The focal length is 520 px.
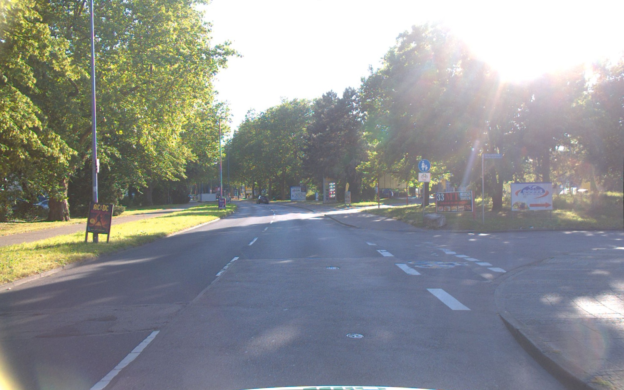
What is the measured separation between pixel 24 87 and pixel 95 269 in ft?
35.7

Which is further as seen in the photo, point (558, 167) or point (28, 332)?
point (558, 167)

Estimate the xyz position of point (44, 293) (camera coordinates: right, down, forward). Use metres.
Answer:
(-4.70, 1.66, 9.04)

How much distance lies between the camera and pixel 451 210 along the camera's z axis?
24.8m

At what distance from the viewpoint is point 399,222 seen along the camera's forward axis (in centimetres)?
2611

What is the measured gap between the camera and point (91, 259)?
531 inches

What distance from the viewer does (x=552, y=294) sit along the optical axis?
7.70 m

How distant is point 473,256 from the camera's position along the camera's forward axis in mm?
12860

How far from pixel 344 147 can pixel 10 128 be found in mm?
51150

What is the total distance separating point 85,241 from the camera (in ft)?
54.5

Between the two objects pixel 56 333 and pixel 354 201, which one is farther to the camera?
pixel 354 201

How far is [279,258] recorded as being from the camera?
42.3 ft

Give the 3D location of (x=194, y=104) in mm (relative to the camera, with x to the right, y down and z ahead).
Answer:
(-8183, -5551, 34969)

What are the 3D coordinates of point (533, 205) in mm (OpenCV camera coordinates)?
(10136, 596, 24609)

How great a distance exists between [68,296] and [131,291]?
39.1 inches

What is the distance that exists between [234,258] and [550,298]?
24.9ft

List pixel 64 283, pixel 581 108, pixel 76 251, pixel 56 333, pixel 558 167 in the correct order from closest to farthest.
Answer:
pixel 56 333
pixel 64 283
pixel 76 251
pixel 581 108
pixel 558 167

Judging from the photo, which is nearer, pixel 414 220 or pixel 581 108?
pixel 414 220

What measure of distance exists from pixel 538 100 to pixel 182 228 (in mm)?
18796

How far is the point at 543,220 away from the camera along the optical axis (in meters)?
22.8

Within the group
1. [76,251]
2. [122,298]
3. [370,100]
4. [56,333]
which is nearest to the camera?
[56,333]

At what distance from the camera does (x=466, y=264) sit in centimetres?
1152

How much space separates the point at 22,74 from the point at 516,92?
864 inches
